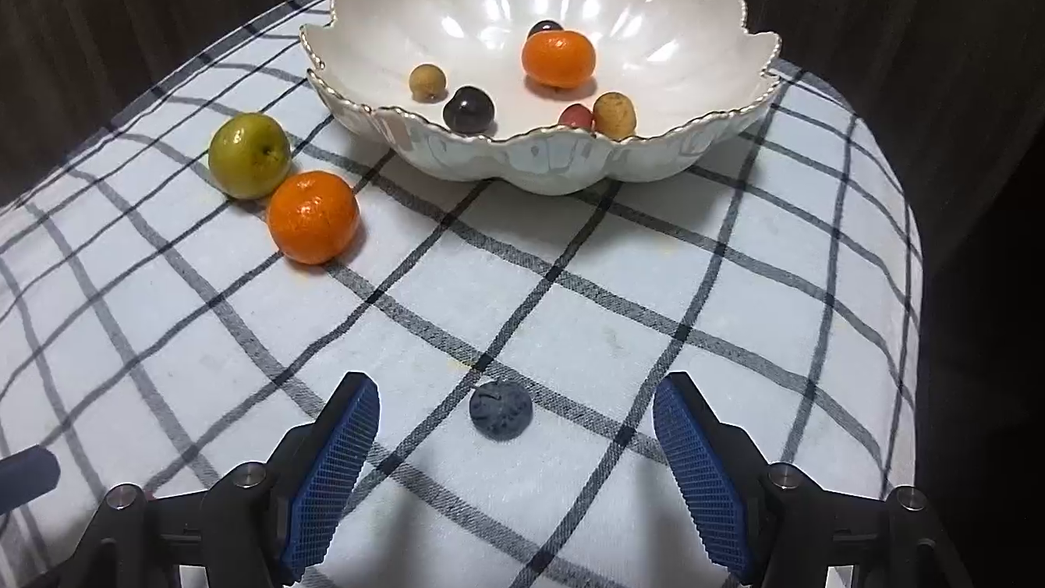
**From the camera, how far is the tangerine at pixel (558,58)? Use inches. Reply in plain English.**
About 10.8 inches from the camera.

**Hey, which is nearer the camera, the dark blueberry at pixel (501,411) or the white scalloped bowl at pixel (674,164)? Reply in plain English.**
The closer one is the dark blueberry.

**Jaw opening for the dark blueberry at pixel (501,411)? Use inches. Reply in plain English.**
0.9 inches

